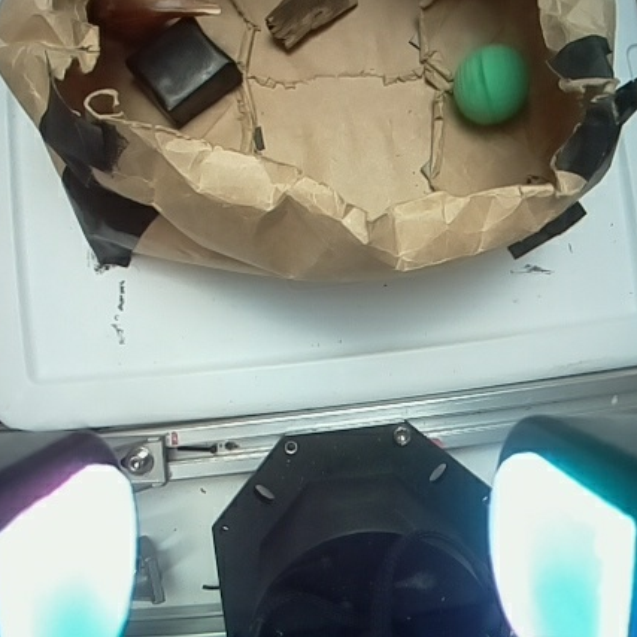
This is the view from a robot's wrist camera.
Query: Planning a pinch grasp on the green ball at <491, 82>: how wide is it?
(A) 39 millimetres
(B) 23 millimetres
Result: A
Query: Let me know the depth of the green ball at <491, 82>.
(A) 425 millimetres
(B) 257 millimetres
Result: B
